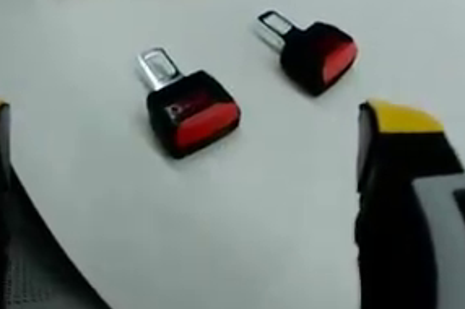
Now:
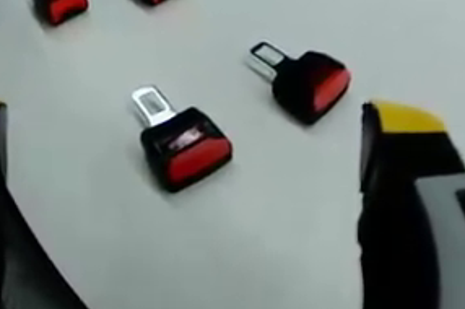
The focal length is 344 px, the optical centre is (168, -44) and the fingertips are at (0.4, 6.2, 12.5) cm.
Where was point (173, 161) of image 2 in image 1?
[179, 126]
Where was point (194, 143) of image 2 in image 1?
[202, 108]
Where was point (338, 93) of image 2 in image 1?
[346, 66]
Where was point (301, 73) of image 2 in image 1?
[309, 44]
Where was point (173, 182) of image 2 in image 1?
[178, 148]
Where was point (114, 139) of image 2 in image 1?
[119, 102]
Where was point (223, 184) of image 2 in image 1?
[230, 151]
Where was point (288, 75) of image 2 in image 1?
[296, 45]
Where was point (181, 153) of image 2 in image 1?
[188, 118]
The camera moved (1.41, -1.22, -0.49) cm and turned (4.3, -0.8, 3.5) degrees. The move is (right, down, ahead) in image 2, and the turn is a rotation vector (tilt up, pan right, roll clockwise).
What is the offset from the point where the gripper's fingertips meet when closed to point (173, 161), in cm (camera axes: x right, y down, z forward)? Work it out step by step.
Match in image 1: (179, 126)
Lens distortion: too large to triangulate
Estimated depth ≈ 18.3 cm
Right of the camera ≈ 0.3 cm
Down from the camera ≈ 12.6 cm
Offset = (right, down, depth) - fingertips = (0.3, 12.6, 18.3) - (0.4, 6.2, 12.5) = (-0.1, 6.4, 5.8) cm
Between the fingers? no
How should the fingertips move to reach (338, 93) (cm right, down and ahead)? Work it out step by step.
Match in image 1: (346, 66)
Lens distortion: large, but it has little effect on this depth
Corrected for the turn = (346, 66) rotated by (-4.3, 0.8, -3.5) degrees = (364, 84)
Disparity in x = 364 - 338 = 26 px
Pixels from centre = 364 - 168 = 196 px
Depth = (focal length × move right - pixels from centre × move ahead) / disparity = (344 × 1.41 - 196 × (-0.49)) / 26 = (485.04 - (-96.04)) / 26 = 581.08 / 26 = 22.3 cm
Right of the camera ≈ 13.0 cm
Down from the camera ≈ 10.4 cm
Offset = (right, down, depth) - fingertips = (13.0, 10.4, 22.3) - (0.4, 6.2, 12.5) = (12.6, 4.2, 9.8) cm
Between the fingers? no
